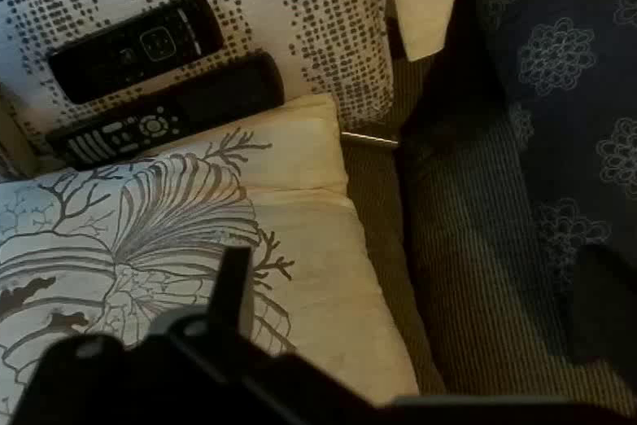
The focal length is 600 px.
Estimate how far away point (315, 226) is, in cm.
55.1
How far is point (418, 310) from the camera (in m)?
0.686
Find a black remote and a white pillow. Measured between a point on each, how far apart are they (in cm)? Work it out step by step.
Black remote: pixel (167, 37), depth ≈ 52.3 cm
White pillow: pixel (89, 247), depth ≈ 53.0 cm
Difference across the image ≈ 19.8 cm
Depth difference = 53.0 - 52.3 = 0.7 cm
Distance = √(difference across the image² + depth difference²) = √(19.8² + 0.7²) = 19.8 cm
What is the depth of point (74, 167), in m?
0.607
